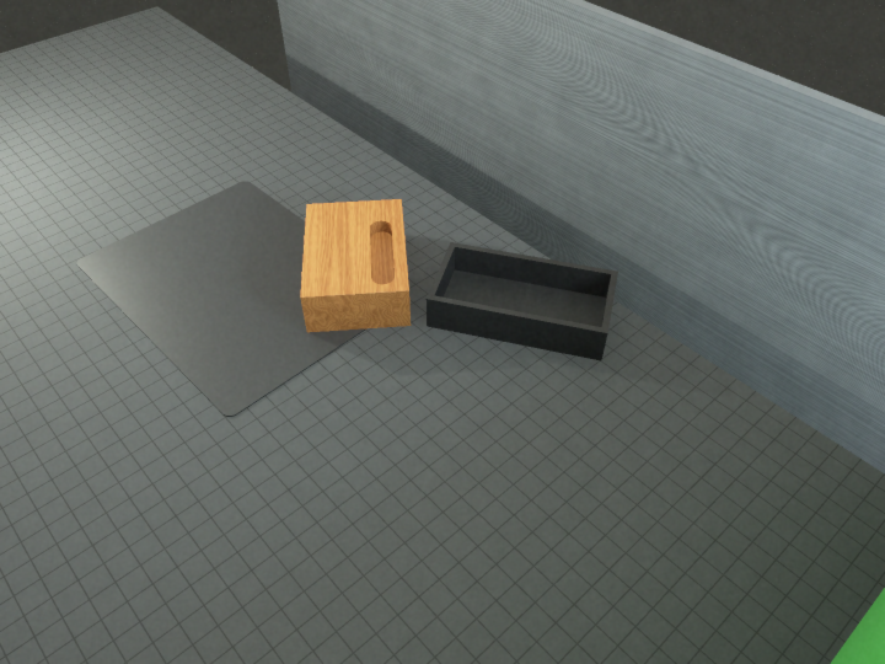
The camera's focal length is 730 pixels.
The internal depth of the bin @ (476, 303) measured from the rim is 3.8 cm.
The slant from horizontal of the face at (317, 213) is 0 degrees.
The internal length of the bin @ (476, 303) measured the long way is 19.6 cm.
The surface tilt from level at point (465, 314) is 90 degrees.
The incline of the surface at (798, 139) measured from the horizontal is 90 degrees.
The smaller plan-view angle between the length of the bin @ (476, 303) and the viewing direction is 74 degrees.
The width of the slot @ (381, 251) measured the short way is 2.8 cm.
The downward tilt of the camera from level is 46 degrees.
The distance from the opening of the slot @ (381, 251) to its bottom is 1.8 cm.
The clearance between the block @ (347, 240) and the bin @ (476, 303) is 1.9 cm.
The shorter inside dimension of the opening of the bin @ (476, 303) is 9.4 cm.
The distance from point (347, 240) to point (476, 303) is 17.8 cm.
